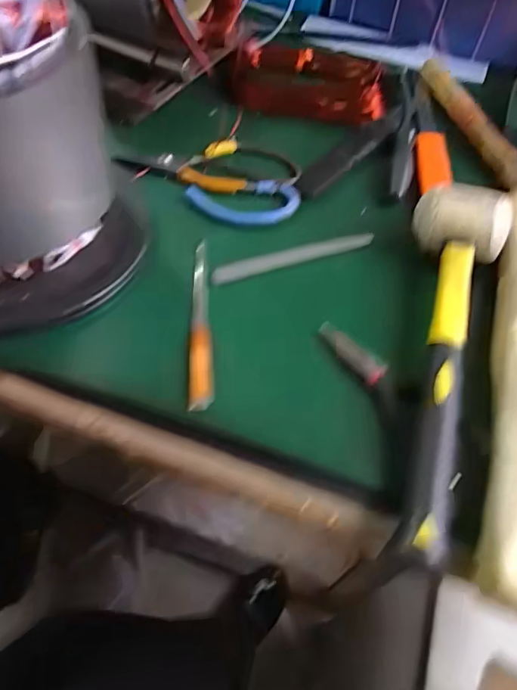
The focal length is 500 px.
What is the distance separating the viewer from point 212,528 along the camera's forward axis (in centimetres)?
107.5

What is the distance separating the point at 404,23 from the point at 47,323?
60.6 centimetres

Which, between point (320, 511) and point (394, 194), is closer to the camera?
point (320, 511)

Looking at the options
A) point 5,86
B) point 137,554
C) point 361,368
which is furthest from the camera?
point 137,554

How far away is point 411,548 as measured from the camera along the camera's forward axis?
244 millimetres

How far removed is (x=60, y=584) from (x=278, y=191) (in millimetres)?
884

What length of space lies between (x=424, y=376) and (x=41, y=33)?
0.29 m

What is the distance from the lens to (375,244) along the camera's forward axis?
1.334 feet

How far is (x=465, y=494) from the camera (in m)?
0.29

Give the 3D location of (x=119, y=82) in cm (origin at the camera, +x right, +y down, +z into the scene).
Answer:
(-13.7, -25.8, 48.9)

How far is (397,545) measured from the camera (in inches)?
9.66

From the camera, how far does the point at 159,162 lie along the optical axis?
17.53 inches

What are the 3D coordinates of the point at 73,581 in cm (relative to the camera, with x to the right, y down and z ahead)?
(-35.7, 45.6, 96.0)

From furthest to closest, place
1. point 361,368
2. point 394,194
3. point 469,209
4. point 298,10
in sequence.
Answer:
1. point 298,10
2. point 394,194
3. point 469,209
4. point 361,368

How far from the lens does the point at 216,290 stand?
0.38m

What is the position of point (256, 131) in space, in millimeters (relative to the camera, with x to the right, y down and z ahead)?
(-2, -219, 509)

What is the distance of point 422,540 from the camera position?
245 millimetres

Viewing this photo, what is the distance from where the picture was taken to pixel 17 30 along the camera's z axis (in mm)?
246

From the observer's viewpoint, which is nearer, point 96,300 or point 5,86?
point 5,86

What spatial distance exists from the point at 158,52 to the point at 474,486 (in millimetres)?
471

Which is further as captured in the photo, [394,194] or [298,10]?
[298,10]

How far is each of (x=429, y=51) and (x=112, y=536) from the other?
989 mm
